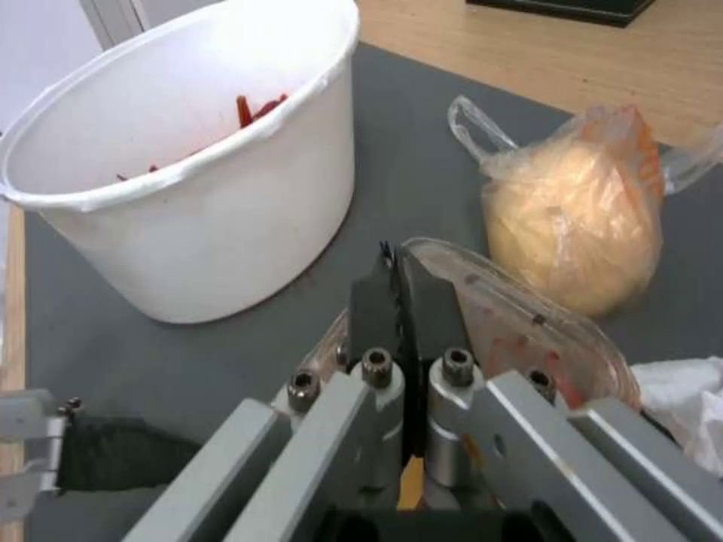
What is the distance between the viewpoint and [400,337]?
0.105 m

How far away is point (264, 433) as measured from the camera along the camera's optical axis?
0.234 ft

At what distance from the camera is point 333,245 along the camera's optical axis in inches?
10.09

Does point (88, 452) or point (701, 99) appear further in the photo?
point (701, 99)

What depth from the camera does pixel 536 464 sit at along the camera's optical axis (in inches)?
2.59

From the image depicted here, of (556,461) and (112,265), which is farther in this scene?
(112,265)

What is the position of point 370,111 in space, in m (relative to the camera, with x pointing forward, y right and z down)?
(0.359, 0.007, -0.116)

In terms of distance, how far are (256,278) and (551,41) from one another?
0.357 metres

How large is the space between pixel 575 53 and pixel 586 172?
252 millimetres

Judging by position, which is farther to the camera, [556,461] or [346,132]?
[346,132]

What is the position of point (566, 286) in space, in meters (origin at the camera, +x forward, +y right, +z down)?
(0.170, 0.095, 0.006)

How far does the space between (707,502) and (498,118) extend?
0.288 m

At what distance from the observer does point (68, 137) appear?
267 millimetres

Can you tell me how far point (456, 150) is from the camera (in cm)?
29.4

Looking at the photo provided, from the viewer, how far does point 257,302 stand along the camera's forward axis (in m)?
0.232

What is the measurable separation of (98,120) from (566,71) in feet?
1.337

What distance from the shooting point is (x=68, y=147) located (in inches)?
10.43
